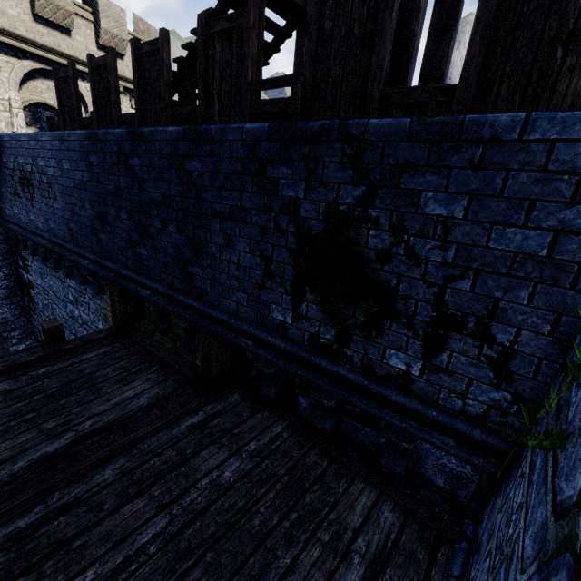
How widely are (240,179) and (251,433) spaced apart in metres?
3.42

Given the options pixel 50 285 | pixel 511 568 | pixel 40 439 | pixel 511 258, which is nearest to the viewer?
pixel 511 568

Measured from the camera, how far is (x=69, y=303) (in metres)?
9.69

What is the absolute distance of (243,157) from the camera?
3.44 metres

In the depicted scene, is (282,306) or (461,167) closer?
(461,167)

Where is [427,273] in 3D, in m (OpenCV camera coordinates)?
(1.20, -0.15, 2.55)

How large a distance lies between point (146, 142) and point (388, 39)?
11.6ft

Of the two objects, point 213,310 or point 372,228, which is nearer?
point 372,228

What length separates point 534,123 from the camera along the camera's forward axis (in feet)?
6.40

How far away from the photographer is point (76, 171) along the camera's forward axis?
606 centimetres

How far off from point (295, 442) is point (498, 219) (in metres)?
3.55

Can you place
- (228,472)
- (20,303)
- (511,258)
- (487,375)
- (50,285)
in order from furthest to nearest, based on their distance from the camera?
(20,303)
(50,285)
(228,472)
(487,375)
(511,258)

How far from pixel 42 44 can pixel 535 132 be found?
1789 cm

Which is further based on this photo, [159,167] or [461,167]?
[159,167]

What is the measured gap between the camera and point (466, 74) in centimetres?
281

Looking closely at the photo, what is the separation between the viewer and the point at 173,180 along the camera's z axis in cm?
429

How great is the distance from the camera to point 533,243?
2092mm

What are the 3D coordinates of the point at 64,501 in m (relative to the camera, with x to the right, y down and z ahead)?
(-2.37, 2.22, 3.05)

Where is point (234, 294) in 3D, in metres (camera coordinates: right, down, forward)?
(-0.78, 0.06, 4.07)

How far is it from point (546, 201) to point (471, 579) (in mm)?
3098

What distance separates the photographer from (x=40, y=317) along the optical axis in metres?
12.2

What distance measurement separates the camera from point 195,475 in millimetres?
3453

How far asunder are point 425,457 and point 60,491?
4.13 metres
